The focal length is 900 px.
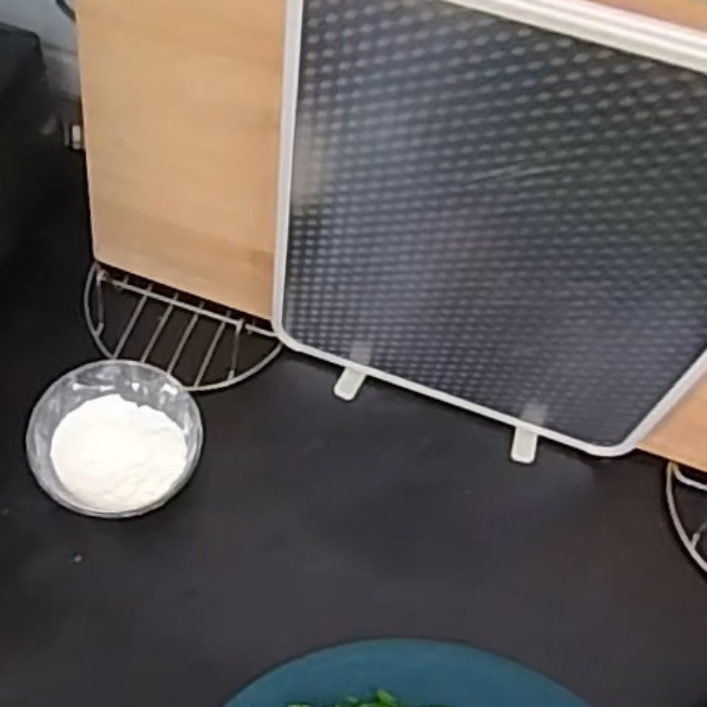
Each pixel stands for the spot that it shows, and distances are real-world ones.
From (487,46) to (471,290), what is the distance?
0.19m

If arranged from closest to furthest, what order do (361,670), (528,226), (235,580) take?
1. (528,226)
2. (361,670)
3. (235,580)

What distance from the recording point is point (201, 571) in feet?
2.16

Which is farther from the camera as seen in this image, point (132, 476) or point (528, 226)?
point (132, 476)

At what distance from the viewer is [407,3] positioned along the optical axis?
0.44 metres

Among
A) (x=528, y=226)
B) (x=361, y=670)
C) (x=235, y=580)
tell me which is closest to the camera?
(x=528, y=226)

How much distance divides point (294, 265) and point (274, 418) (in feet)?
0.42

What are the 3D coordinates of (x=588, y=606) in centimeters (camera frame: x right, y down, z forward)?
(17.6, 19.4, 69.3)

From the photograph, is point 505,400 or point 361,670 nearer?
point 361,670

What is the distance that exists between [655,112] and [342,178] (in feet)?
0.59

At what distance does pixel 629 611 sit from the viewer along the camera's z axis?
2.246ft

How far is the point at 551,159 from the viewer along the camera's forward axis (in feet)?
1.60

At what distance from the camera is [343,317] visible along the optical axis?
688mm

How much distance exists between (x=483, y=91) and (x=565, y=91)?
0.128ft

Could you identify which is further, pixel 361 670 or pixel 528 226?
pixel 361 670

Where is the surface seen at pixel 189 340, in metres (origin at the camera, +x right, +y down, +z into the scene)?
(-0.136, -0.009, 0.726)

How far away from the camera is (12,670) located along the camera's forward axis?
0.60 meters

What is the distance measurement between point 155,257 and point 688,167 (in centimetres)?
41.7

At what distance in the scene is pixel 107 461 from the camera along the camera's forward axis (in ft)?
2.09

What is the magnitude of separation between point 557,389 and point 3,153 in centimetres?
45.1

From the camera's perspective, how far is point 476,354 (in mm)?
664

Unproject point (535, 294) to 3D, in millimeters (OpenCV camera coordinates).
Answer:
(111, -35, 584)

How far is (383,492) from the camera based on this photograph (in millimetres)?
714
